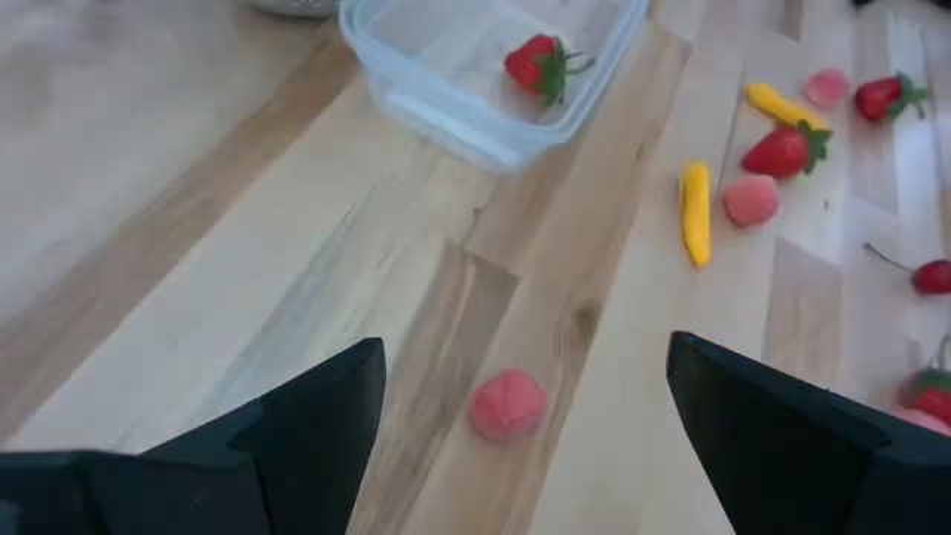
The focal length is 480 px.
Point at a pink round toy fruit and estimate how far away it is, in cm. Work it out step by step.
Location: (510, 400)
Opposite edges: (473, 427), (539, 387)
Span in the image = sqrt((539 - 473)**2 + (427 - 387)**2) = 77 px
True span ~ 3.1 cm
Distance from the camera = focal length * true span / span in the image = 480 * 3.1 / 77 = 19.3 cm
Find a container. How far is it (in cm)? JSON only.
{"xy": [431, 45], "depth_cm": 29.4}
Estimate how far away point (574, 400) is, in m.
0.213
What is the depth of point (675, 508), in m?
0.202
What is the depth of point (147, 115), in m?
0.226
